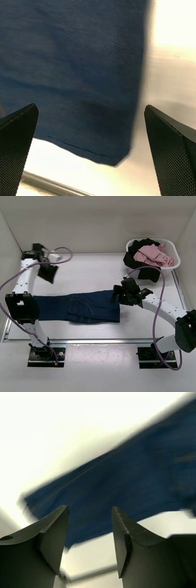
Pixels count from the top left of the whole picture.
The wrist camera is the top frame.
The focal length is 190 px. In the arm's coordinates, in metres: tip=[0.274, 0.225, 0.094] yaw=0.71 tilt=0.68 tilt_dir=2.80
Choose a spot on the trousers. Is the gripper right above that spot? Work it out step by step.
Trousers: pixel (49, 39)
Spot straight below the gripper: (117, 83)
Offset right in the picture ≈ -0.083 m
Offset up in the picture ≈ 0.045 m
Picture right, in the arm's axes = (cos(yaw), sin(yaw)) = (cos(0.71), sin(0.71)) = (0.758, 0.652)
Picture up, in the arm's axes = (-sin(yaw), cos(yaw)) = (-0.652, 0.758)
Move = offset right * picture right + offset up * picture up = -0.083 * (0.758, 0.652) + 0.045 * (-0.652, 0.758) = (-0.092, -0.020) m
Target = tip + move = (0.274, 0.225) + (-0.092, -0.020) = (0.182, 0.205) m
Length of the move = sqrt((-0.092)^2 + (-0.020)^2) = 0.094 m
Lined up (within 0.02 m)? 0.094 >= 0.02, so no
